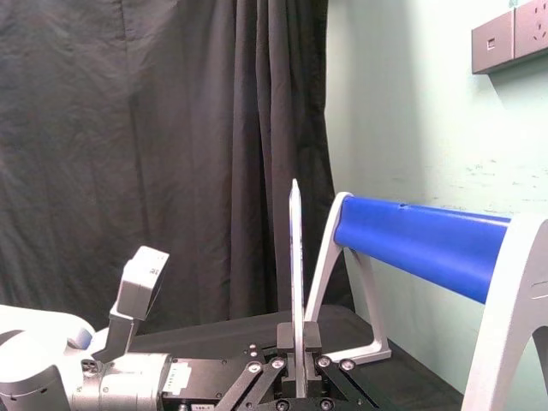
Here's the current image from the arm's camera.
* **viewer distance to point (62, 249):** 48.1 in.
* **closer: point (534, 119) or point (39, 312):** Point (39, 312).
* **point (166, 109) z distance from camera:** 44.9 in.
* **closer one (point (157, 41), point (459, 366)):** Point (459, 366).
* **point-to-point distance point (459, 366)–point (39, 312):** 34.5 in.
* **depth to point (167, 101):** 44.8 in.
